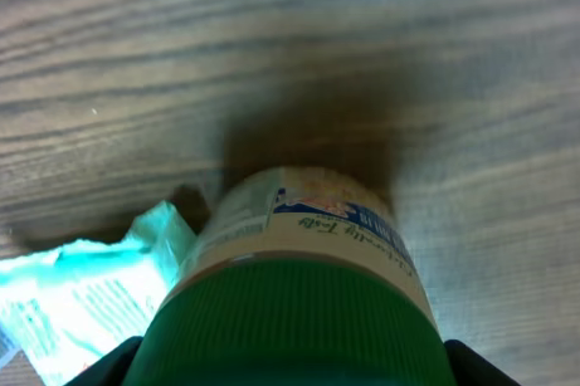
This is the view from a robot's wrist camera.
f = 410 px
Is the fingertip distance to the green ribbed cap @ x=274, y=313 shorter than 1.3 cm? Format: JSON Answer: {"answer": false}
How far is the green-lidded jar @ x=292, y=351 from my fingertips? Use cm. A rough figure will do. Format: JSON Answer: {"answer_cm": 3}
